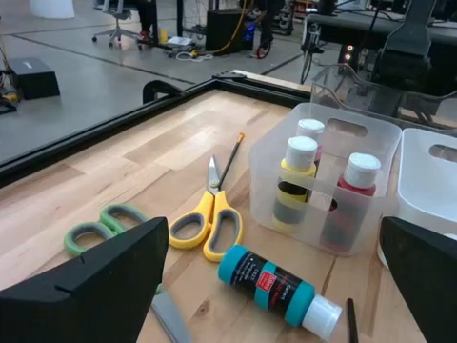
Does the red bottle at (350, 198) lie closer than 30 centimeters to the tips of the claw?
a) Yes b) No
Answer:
a
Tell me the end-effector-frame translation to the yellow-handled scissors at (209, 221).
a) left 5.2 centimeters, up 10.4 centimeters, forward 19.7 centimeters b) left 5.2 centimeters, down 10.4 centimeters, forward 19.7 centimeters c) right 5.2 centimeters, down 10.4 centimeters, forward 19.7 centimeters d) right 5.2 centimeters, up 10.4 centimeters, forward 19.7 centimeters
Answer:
b
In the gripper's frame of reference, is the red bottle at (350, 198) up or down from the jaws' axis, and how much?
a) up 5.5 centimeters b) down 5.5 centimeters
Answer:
b
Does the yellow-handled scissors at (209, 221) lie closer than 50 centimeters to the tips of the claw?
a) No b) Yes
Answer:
b
